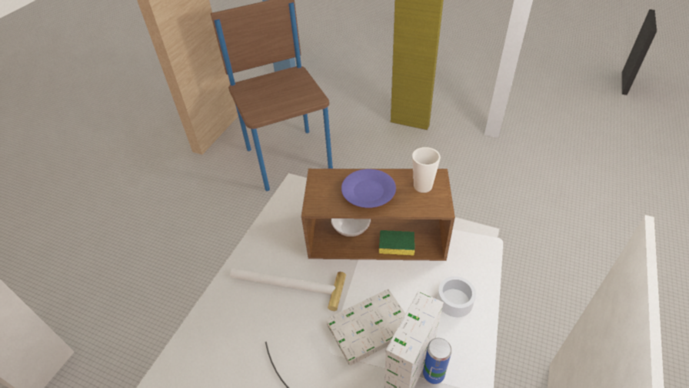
Prompt: How far off is the cup at pixel 424,171 from whoever took this picture?
Response: 1.19 meters

Prompt: What's the as-the-crow-flies distance from the book at pixel 366,326 to the cup at pixel 424,171?
Response: 0.42 meters

Prompt: How far apart, point to point, are point 596,330 and point 296,198?
Response: 0.98 meters

